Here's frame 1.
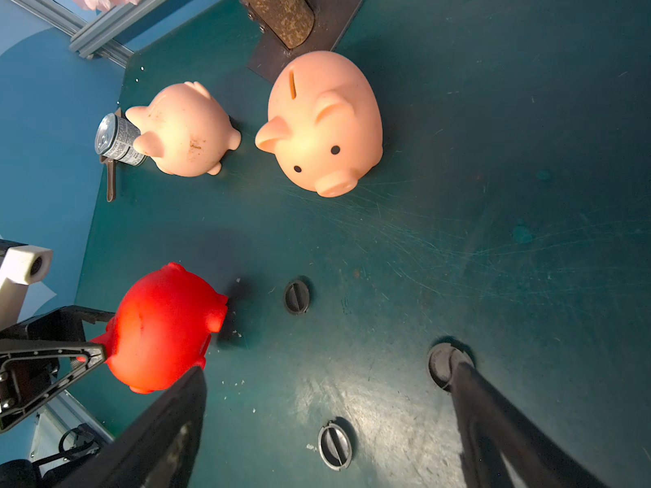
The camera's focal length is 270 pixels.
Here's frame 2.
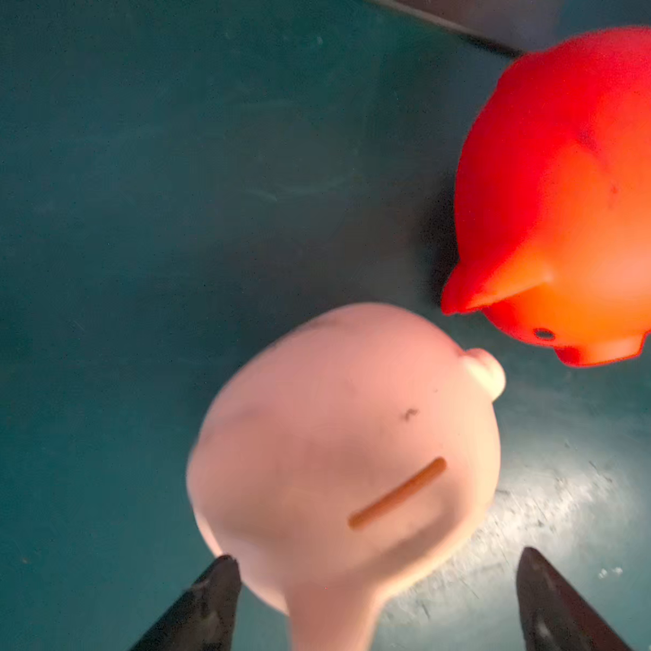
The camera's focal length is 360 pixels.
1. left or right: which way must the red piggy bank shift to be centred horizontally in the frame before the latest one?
Right
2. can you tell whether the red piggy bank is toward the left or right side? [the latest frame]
Right
